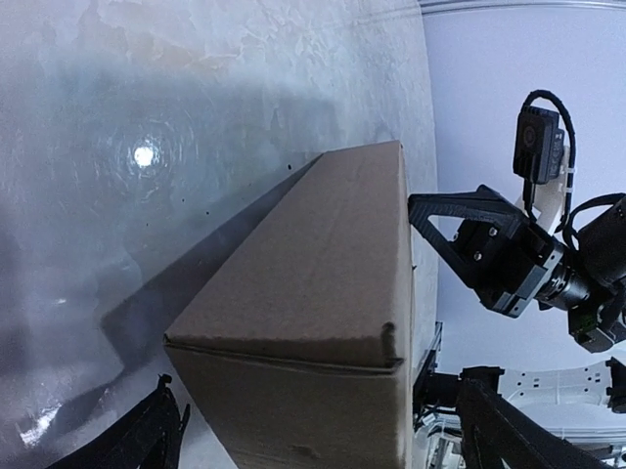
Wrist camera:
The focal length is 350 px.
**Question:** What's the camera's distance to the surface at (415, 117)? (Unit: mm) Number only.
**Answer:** 472

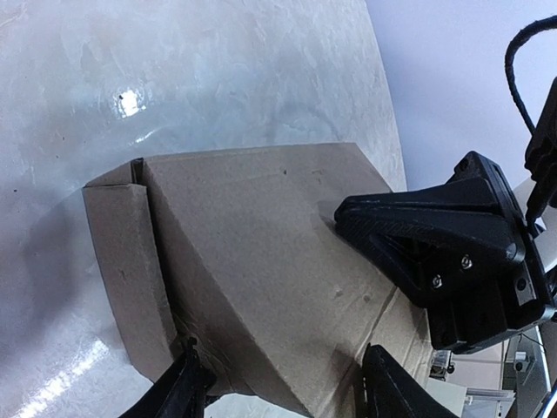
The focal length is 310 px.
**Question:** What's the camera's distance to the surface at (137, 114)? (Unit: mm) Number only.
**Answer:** 137

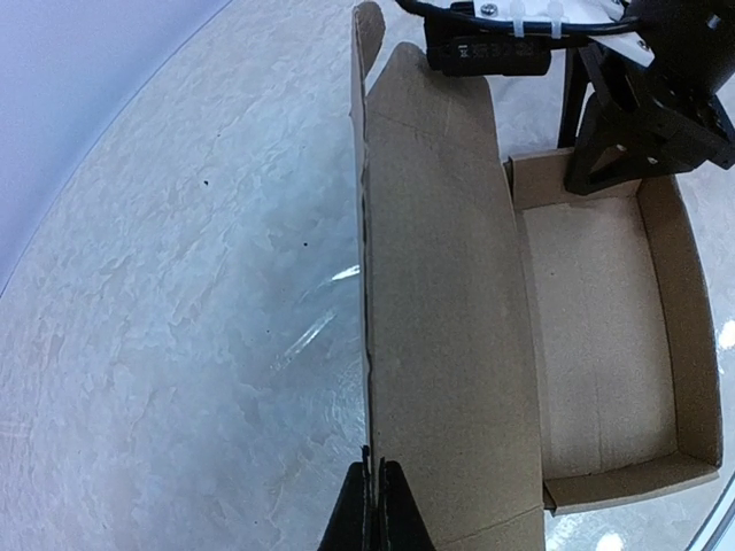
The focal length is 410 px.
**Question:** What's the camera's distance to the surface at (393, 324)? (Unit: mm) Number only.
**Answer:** 129

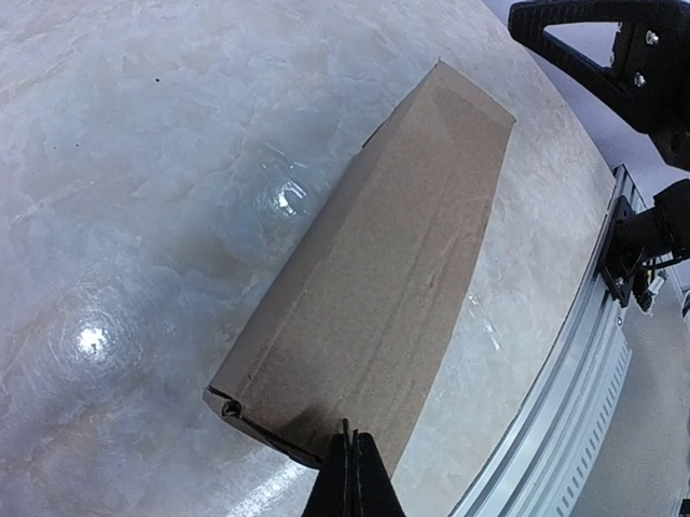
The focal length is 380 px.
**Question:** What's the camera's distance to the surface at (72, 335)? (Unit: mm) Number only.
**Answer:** 144

